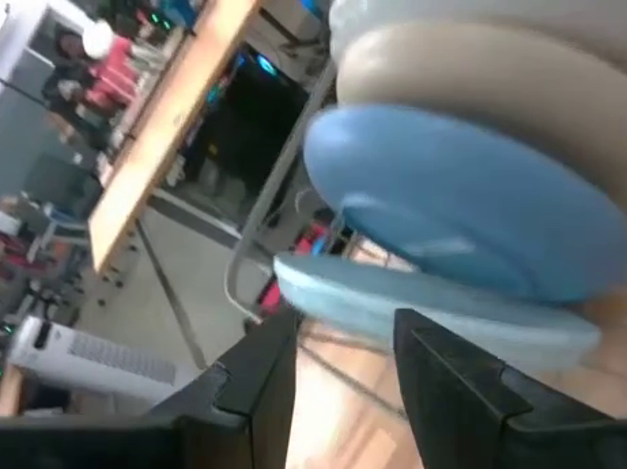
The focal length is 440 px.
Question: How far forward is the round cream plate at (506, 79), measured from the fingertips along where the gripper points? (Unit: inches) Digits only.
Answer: 4

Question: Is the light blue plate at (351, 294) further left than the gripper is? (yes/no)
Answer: No.

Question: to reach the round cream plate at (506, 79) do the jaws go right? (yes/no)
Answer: Yes.

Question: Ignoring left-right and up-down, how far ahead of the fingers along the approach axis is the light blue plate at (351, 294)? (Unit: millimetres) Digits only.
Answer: 85

